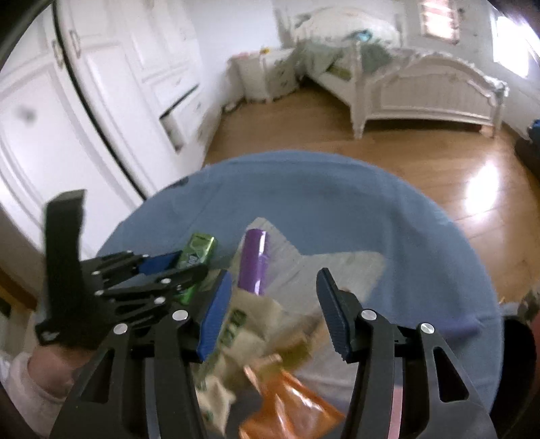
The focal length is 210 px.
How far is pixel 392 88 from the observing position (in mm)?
993

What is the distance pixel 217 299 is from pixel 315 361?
118 mm

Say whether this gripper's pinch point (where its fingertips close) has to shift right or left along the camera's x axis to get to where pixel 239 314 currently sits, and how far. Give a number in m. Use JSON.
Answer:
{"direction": "left", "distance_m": 0.027}

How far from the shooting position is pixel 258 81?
77.44 inches

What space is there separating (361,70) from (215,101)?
1.729 metres

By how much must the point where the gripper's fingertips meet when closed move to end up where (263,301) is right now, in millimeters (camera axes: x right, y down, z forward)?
(-8, 26, 34)

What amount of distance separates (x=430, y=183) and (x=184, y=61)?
6.238 feet

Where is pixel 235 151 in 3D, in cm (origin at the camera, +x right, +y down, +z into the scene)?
(-27.9, -56.9, 152.3)

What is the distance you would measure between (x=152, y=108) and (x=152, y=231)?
33.53 inches

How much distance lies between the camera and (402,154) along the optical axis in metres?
1.133

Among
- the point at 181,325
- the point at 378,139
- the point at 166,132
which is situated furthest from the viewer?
the point at 378,139

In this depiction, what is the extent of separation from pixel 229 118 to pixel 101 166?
72.78 inches

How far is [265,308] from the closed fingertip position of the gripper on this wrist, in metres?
0.044

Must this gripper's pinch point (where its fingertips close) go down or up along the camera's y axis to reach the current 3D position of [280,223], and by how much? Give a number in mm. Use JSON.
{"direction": "up", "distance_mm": 39}

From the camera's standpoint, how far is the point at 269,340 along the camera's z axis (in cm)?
15.2

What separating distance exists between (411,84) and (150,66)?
64.18 inches

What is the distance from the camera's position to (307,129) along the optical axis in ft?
5.026

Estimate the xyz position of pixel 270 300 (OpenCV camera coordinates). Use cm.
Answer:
(-0.1, 6.1, 16.3)

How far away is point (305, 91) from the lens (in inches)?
87.12

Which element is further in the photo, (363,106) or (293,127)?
(293,127)

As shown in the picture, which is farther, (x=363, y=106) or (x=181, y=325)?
(x=363, y=106)

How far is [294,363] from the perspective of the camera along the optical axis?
0.146 metres

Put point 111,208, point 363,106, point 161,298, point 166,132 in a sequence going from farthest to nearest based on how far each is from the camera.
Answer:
point 363,106 > point 166,132 > point 111,208 > point 161,298

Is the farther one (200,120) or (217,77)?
(217,77)

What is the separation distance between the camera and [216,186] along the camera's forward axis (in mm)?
308

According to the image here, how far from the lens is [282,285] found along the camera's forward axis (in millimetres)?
200

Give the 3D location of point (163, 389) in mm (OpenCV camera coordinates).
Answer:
(-30, 46, 39)
